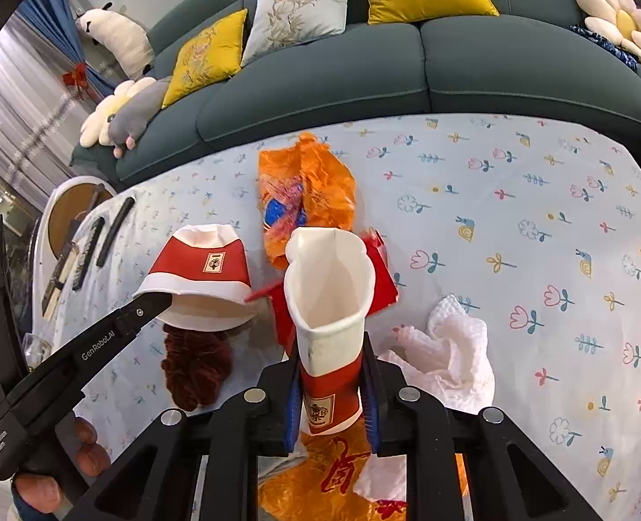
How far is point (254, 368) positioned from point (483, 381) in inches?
5.86

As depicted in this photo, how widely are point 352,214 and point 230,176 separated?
202 millimetres

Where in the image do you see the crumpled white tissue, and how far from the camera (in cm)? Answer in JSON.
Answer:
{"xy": [446, 354], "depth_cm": 12.6}

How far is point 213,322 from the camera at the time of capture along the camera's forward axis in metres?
0.18

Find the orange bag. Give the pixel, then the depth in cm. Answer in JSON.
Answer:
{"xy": [343, 497], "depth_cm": 10.3}

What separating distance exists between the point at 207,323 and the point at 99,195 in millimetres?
1355

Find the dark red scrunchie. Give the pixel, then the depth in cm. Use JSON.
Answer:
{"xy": [196, 368], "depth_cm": 17.7}

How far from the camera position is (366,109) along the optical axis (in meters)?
0.58

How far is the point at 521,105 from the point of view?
0.42 m

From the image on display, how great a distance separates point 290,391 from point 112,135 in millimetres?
1376

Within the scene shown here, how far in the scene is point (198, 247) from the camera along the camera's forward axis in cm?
20.5

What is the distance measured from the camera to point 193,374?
17.6cm

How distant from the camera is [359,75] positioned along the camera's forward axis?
532 mm

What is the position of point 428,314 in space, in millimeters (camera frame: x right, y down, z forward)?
(67, 33, 160)

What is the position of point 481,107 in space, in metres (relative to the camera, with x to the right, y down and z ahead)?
(0.351, -0.346, 0.470)

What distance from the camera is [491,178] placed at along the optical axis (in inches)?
7.38

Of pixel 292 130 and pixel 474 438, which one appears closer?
pixel 474 438

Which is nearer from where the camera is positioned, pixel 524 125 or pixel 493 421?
pixel 493 421

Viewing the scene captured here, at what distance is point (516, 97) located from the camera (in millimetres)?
405
